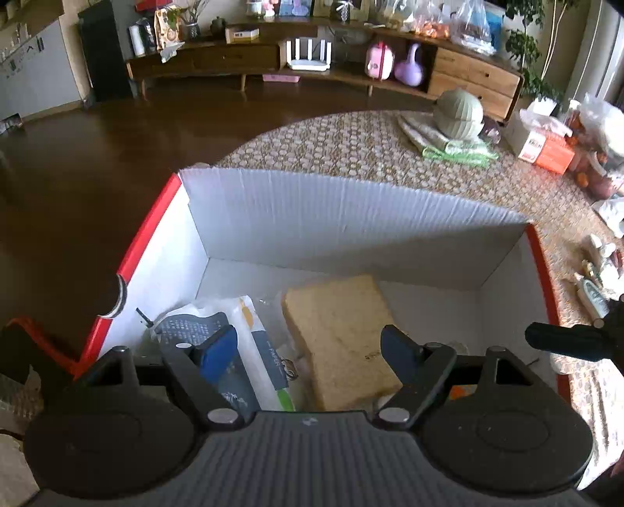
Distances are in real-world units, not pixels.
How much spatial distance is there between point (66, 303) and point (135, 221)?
0.450 m

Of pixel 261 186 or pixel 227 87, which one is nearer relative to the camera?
pixel 261 186

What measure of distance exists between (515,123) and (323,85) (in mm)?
1529

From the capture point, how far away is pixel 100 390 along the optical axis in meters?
0.060

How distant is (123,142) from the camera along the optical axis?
1.370 m

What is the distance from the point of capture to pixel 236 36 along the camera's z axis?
1.295 metres

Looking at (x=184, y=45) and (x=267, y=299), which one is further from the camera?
(x=184, y=45)

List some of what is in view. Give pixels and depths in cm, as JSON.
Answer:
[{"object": "wooden sideboard", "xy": [312, 59], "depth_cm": 145.4}]

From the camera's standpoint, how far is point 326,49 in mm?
1391

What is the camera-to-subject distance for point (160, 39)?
1340 mm

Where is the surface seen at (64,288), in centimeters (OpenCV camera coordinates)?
(-97.5, 11.1, 86.0)

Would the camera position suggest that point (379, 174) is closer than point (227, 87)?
Yes

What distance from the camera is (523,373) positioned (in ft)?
0.225

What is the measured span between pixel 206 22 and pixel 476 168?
6.689ft

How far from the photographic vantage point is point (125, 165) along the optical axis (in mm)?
1246

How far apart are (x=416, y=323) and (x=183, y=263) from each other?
0.207 m

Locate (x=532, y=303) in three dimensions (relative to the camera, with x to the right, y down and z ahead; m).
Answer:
(0.159, 0.030, 0.162)

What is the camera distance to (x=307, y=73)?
145.1 cm
